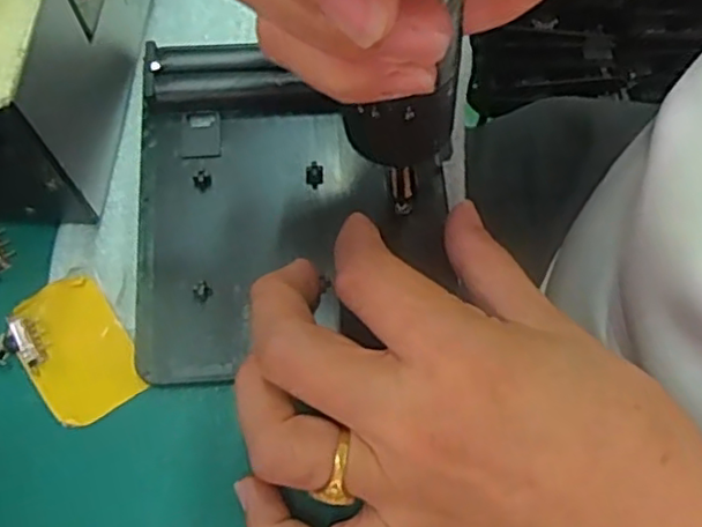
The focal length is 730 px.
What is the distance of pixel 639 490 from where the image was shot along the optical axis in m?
0.187

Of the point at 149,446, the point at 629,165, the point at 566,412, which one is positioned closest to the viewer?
the point at 566,412

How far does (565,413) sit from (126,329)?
147mm

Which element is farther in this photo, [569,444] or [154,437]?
[154,437]

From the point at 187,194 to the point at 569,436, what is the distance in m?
0.158

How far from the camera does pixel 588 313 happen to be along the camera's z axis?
0.339 metres

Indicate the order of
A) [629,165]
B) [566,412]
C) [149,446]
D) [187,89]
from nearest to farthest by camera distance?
[566,412] < [149,446] < [187,89] < [629,165]

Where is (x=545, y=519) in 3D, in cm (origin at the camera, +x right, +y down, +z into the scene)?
(5.1, 6.7, 19.1)

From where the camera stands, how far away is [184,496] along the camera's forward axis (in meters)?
0.234

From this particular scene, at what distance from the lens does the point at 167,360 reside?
0.812ft

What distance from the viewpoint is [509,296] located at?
0.233 metres

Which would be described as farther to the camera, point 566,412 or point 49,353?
point 49,353

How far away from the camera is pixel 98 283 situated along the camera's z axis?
0.837ft

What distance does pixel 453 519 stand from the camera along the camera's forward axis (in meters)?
0.202

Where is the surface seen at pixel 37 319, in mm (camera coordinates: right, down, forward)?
(-107, 19, 252)

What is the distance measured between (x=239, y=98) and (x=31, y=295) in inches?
4.05

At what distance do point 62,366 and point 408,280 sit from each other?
124mm

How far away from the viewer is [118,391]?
0.244 m

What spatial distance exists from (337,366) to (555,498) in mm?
67

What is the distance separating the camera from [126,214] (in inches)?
10.48

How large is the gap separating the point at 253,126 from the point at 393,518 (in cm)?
15.4

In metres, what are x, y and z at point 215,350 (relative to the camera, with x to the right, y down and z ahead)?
(-0.046, 0.030, 0.249)

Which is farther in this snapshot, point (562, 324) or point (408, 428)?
point (562, 324)
